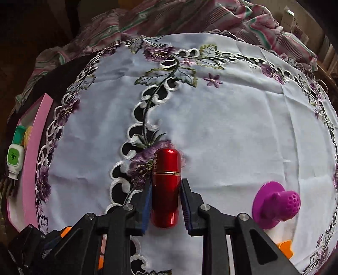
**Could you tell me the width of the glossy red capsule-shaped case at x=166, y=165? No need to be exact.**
1 inch

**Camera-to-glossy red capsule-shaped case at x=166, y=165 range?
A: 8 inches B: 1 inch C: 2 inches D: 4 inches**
D

